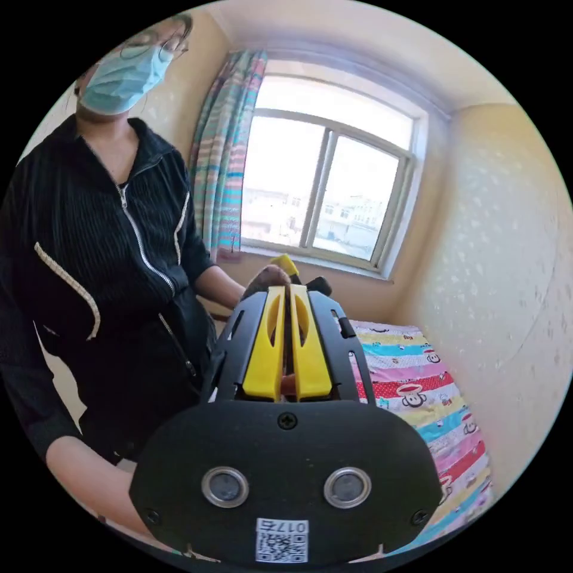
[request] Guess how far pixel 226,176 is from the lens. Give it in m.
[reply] It's roughly 1.144 m from the lens.
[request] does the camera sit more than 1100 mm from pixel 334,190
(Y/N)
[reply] Y
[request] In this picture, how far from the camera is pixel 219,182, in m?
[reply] It's about 1.124 m away.
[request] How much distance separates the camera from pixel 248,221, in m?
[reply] I'd estimate 1.538 m.
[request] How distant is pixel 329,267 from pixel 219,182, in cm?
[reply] My estimate is 120.2 cm.
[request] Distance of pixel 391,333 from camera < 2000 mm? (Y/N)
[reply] Y
